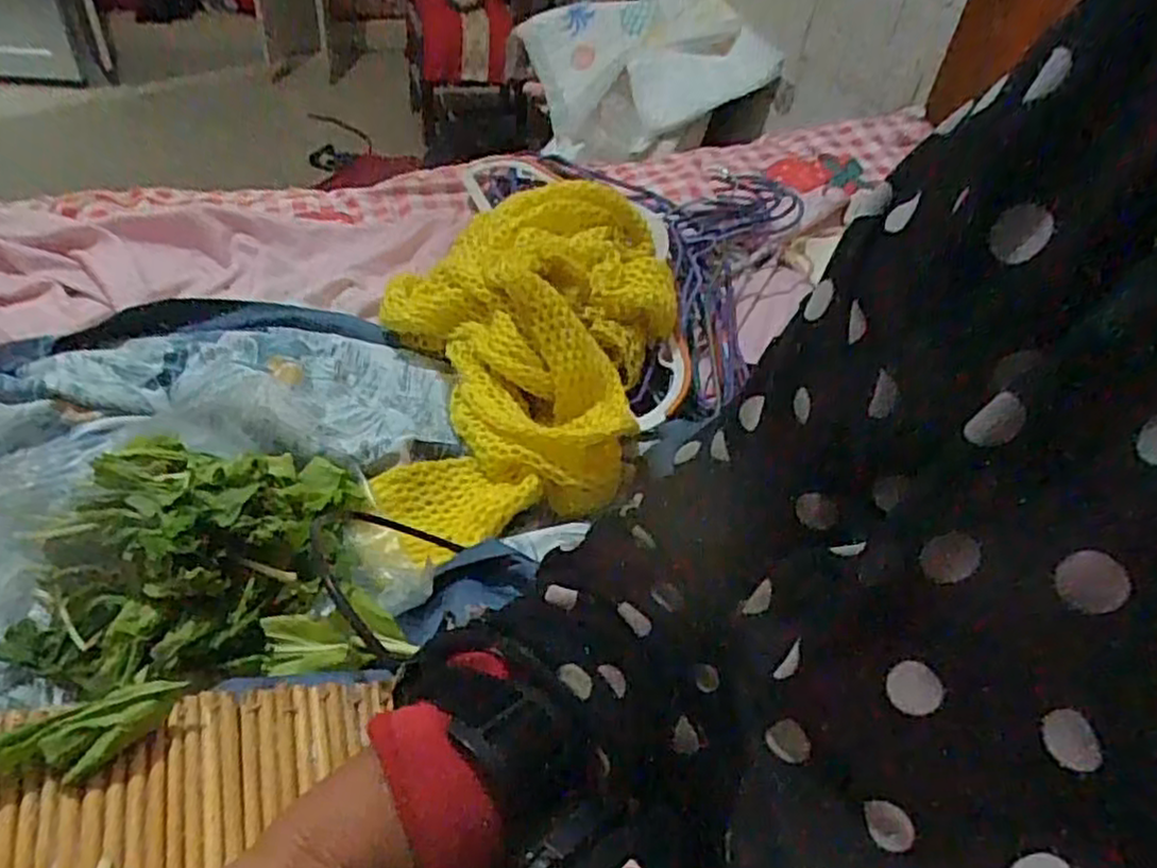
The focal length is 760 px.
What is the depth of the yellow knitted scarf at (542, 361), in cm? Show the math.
Edge pixels: (561, 179), (561, 517)
True size: about 25.2 cm
Size in the image = 517 - 179 = 338 px
Distance = focal length * true size / size in the image = 760 * 25.2 / 338 = 56.7 cm
